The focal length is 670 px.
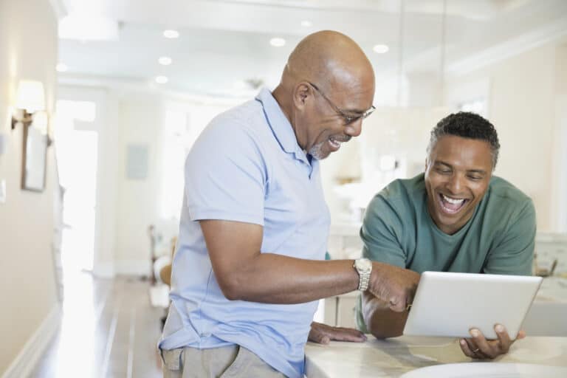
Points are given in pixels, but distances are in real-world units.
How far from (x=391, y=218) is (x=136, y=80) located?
27.8 feet

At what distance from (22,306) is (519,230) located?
3407 millimetres

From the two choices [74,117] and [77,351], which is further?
[74,117]

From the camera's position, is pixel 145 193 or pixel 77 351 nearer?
pixel 77 351

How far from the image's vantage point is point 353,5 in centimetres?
547

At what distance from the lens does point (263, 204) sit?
1.26 meters

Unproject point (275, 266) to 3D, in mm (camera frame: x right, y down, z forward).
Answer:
(-14, 139, 1207)

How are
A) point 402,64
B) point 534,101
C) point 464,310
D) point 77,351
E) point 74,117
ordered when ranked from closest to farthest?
point 464,310 < point 77,351 < point 534,101 < point 402,64 < point 74,117

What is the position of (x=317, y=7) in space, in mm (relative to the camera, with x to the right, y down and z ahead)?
(278, -1476, 5441)

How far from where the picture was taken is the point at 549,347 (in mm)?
1561

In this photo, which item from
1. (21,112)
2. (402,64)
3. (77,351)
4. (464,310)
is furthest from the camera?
(402,64)

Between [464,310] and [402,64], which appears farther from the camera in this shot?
[402,64]

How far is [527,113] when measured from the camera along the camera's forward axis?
6.77m

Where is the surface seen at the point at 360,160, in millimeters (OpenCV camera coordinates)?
(1193, -440, 10375)

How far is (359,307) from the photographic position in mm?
2025

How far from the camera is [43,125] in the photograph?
4.89 meters

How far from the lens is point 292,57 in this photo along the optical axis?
1.39m

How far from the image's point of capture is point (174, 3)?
5.36 metres

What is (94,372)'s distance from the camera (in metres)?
4.42

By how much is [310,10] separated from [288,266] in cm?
459

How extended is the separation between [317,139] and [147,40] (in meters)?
6.38

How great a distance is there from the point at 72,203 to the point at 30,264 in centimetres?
565

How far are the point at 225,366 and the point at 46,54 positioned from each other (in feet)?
14.4
